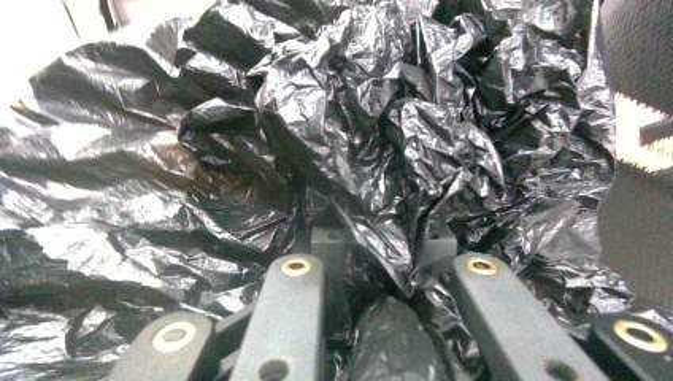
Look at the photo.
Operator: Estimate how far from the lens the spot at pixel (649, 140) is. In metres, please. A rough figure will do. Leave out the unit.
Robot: 0.39
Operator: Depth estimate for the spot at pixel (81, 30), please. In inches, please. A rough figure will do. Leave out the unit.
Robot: 46
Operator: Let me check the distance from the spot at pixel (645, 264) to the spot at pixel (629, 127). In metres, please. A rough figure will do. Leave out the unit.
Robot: 0.23
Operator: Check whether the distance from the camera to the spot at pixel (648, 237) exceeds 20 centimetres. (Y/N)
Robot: Y.
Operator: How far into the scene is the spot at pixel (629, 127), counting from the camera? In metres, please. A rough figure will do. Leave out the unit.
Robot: 0.42
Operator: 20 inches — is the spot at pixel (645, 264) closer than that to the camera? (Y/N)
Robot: Y.
